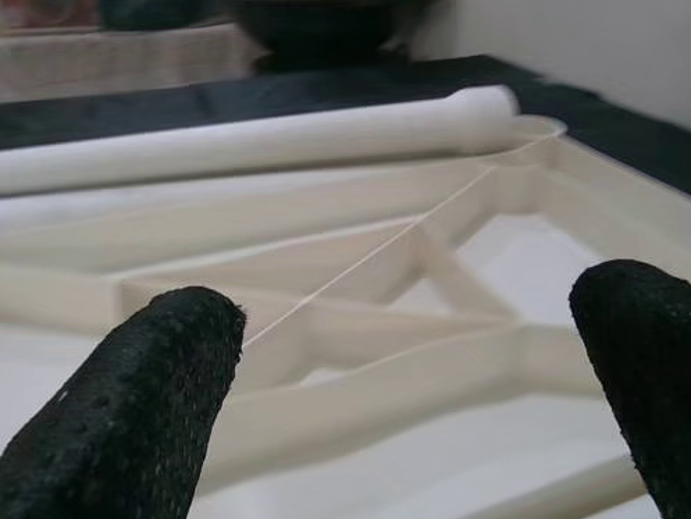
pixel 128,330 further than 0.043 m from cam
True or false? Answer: True
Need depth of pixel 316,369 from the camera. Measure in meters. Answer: 0.255 m
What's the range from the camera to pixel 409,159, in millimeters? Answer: 395 mm
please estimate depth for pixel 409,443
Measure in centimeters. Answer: 22.0 cm
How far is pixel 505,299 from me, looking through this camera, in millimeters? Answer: 296 mm
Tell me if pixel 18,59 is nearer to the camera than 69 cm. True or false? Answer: False
